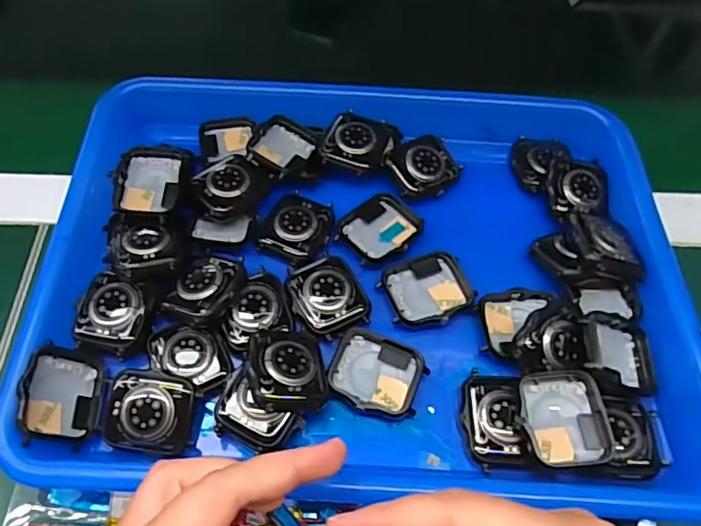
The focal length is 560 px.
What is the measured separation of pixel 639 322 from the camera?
0.305 metres

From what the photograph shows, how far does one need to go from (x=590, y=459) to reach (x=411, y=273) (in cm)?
12.1

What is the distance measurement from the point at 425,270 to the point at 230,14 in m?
1.054

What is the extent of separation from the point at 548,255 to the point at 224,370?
18.4 cm

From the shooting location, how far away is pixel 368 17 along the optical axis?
108.6 cm

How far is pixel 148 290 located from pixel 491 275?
0.180 m

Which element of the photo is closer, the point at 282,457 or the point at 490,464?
the point at 282,457

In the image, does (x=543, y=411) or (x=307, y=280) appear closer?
(x=543, y=411)

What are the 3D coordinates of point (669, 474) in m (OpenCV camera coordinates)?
(0.140, 0.093, 0.260)

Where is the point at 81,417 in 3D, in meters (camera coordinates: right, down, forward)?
(-0.128, 0.074, 0.257)

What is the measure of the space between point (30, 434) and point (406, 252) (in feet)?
0.667

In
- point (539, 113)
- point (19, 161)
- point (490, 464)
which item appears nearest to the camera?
point (490, 464)

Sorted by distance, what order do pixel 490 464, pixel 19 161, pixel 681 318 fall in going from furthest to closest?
pixel 19 161 → pixel 681 318 → pixel 490 464

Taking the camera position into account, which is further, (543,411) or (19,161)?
(19,161)

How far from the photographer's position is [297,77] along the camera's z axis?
1.190 m

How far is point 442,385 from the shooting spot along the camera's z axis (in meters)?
0.283

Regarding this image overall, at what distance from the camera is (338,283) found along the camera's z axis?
0.964 ft

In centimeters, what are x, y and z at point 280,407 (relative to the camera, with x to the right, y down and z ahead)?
(-3.1, 6.4, 24.8)

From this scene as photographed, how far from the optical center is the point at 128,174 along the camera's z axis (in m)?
0.307

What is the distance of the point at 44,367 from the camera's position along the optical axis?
25.2 cm

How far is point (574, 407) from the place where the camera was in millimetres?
269

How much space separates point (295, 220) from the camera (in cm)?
31.2

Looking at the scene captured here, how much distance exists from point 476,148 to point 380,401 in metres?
0.192
